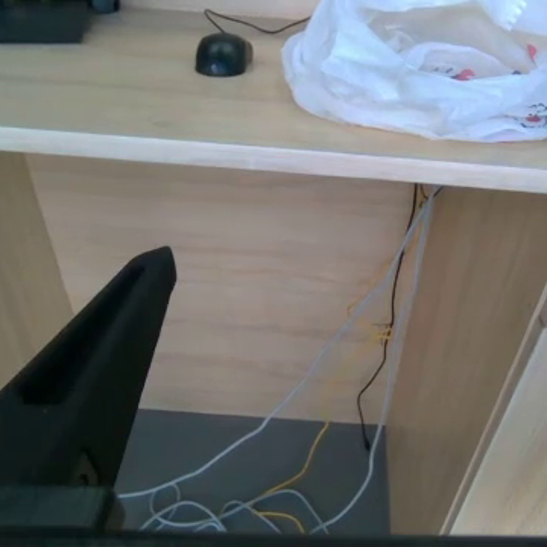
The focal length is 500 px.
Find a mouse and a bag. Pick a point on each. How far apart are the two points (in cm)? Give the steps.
Mouse: pixel (222, 60), depth ≈ 51.8 cm
Bag: pixel (426, 85), depth ≈ 35.4 cm
Offset across the image ≈ 20.3 cm
Depth offset = 51.8 - 35.4 = 16.4 cm
Straight-line distance = sqrt(offset across the image^2 + depth offset^2) = sqrt(20.3^2 + 16.4^2) = 26.1 cm
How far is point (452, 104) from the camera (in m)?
0.363
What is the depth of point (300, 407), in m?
1.315
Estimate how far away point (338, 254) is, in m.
1.012
